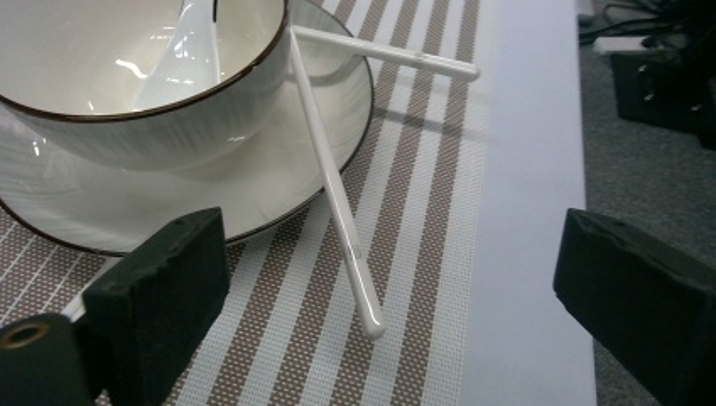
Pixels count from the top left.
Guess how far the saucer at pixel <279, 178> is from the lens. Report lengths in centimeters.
The depth is 18.2cm.
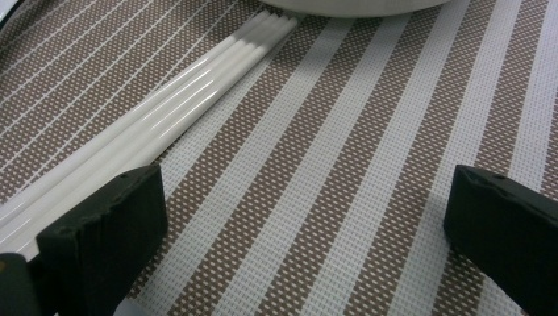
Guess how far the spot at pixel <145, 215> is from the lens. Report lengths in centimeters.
The depth is 7.3cm.
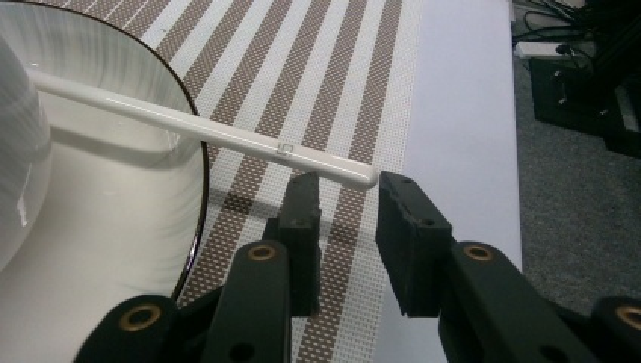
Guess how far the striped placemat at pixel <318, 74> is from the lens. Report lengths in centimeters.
The depth is 17.7cm.
